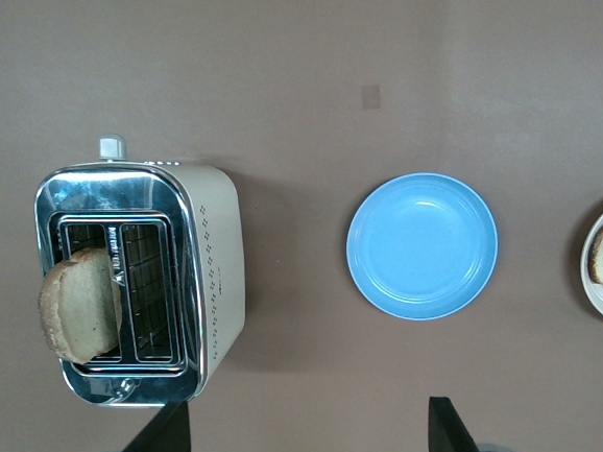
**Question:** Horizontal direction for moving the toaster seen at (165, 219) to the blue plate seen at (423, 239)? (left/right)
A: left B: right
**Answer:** B

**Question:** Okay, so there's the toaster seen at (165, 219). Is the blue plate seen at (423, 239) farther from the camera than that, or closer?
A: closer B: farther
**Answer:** B

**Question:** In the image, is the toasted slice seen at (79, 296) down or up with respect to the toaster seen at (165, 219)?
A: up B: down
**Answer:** B

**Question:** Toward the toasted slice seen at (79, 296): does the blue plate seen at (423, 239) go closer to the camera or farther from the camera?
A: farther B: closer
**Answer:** B

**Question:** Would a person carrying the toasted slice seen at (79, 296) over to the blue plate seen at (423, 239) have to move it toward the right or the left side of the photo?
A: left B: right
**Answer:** B

